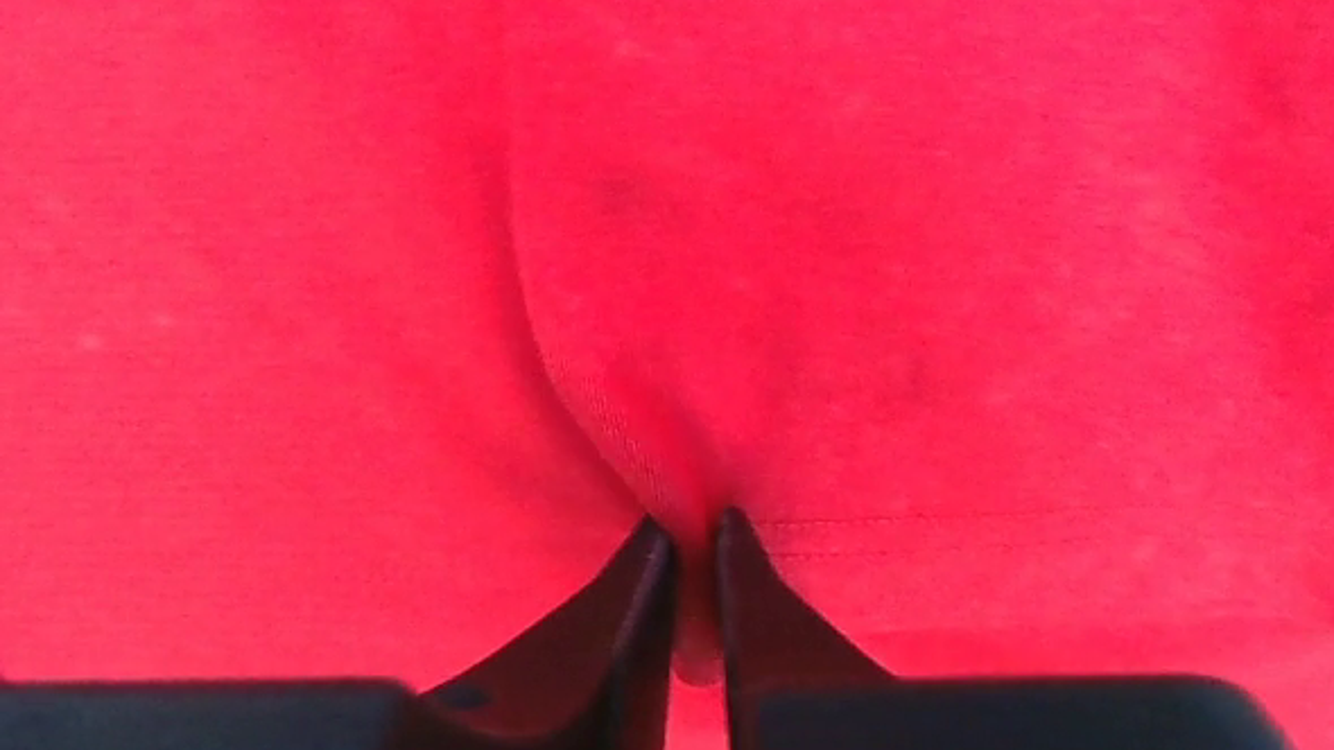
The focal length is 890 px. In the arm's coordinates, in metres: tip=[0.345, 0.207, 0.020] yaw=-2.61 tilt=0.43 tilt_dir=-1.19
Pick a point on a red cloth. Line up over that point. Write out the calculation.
Red cloth: at (973, 222)
Spot straight below the gripper: (693, 525)
Offset right in the picture ≈ 0.042 m
Offset up in the picture ≈ 0.050 m
Picture right, in the arm's axes = (cos(yaw), sin(yaw)) = (cos(-2.61), sin(-2.61)) = (-0.862, -0.507)
Picture up, in the arm's axes = (-sin(yaw), cos(yaw)) = (0.507, -0.862)
Move = offset right × picture right + offset up × picture up = 0.042 × (-0.862, -0.507) + 0.050 × (0.507, -0.862) = (-0.011, -0.064) m
New position = tip + move = (0.345, 0.207) + (-0.011, -0.064) = (0.334, 0.143) m
Length of the move = √((-0.011)² + (-0.064)²) = 0.065 m
Lined up before moving (within 0.02 m)? 0.065 ≥ 0.02, so no
